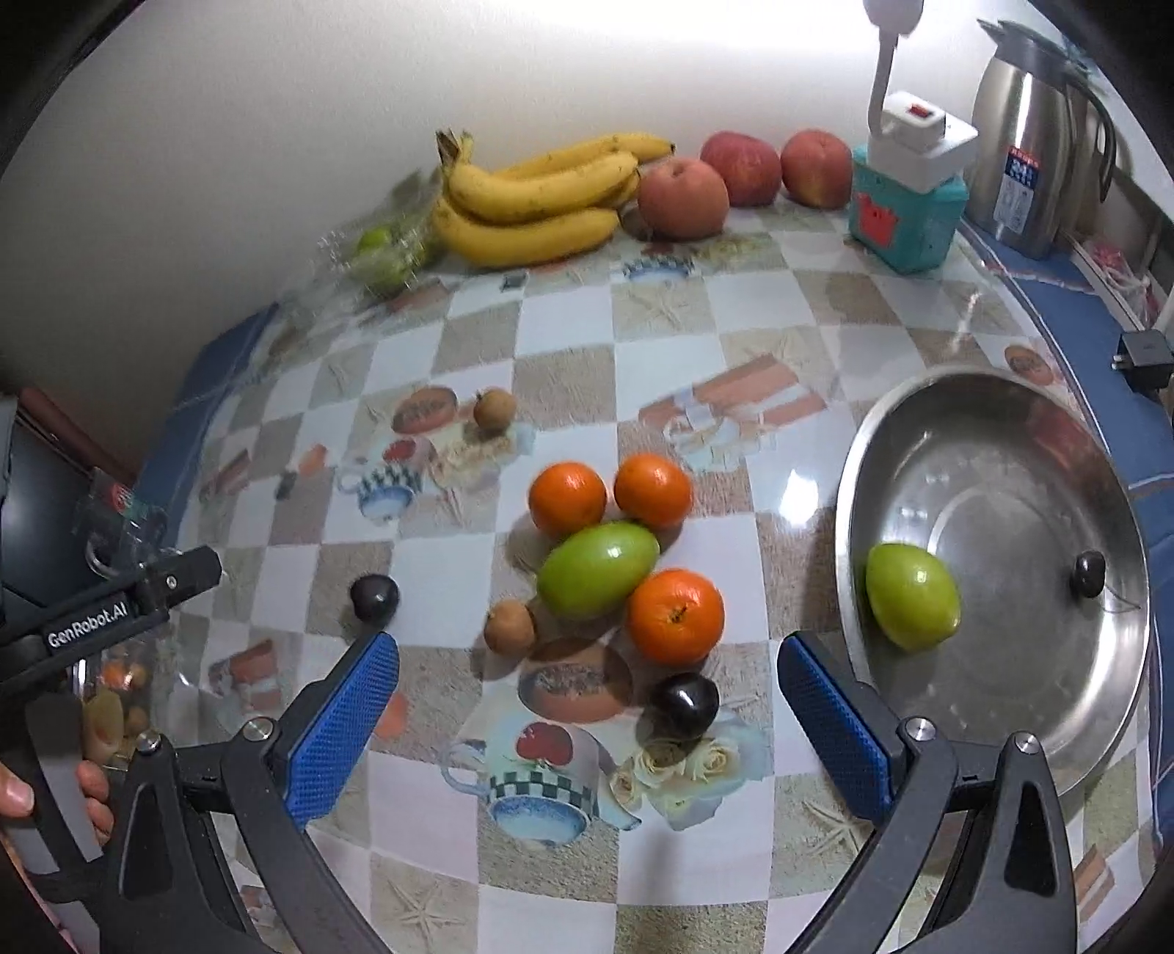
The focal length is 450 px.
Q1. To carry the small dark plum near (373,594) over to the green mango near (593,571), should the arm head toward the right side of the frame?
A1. yes

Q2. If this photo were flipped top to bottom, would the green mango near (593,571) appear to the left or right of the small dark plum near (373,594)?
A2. right

